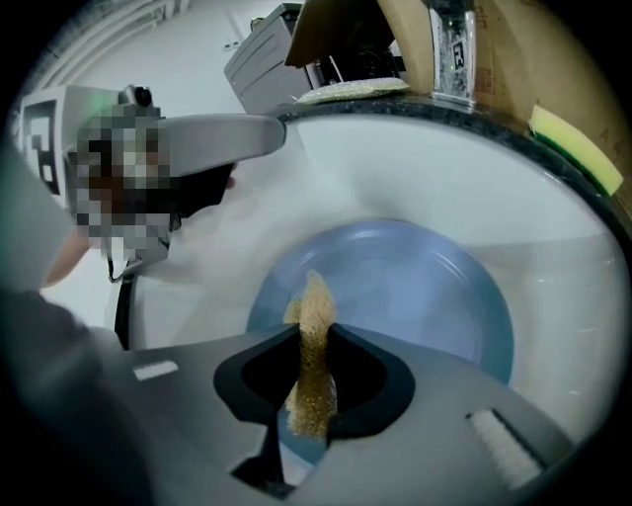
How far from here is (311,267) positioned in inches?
7.04

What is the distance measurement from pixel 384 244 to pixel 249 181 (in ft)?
0.694

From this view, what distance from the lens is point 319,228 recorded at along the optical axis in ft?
0.737

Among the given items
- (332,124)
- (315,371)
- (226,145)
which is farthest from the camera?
(332,124)

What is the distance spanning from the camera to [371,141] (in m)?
0.143

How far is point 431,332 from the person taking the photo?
136 millimetres

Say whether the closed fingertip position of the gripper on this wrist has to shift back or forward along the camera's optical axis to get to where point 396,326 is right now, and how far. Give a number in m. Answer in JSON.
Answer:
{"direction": "forward", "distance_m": 0.044}

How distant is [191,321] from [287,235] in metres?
0.198

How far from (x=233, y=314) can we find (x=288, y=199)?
18.9 cm

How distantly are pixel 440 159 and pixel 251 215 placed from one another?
24.0cm

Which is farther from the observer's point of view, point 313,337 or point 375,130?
point 375,130

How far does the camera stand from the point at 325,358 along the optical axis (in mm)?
91

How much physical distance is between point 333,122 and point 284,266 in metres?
0.193

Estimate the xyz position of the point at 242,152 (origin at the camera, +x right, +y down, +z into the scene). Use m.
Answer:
(-0.044, -0.056, 0.072)

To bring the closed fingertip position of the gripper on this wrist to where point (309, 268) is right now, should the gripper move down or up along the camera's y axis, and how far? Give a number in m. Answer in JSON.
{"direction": "up", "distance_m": 0.030}

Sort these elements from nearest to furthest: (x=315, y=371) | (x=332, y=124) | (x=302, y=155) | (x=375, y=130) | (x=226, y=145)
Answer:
1. (x=226, y=145)
2. (x=315, y=371)
3. (x=375, y=130)
4. (x=332, y=124)
5. (x=302, y=155)

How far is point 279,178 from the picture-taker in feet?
0.719

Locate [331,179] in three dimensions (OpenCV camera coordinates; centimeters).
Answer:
(2.1, -11.7, 23.3)

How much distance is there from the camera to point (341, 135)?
16.4 centimetres

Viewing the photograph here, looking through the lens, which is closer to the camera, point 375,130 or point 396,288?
point 375,130

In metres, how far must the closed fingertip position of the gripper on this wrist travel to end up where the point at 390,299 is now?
0.110

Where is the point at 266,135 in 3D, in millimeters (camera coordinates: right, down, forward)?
(-31, -68, 74)

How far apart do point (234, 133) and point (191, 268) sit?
19.8 cm

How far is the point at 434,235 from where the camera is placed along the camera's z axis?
0.513 feet

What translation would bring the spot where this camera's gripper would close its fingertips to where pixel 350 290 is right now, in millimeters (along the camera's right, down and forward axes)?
(46, -3, 70)

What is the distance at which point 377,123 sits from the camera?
0.121 metres

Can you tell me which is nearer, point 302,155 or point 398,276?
point 398,276
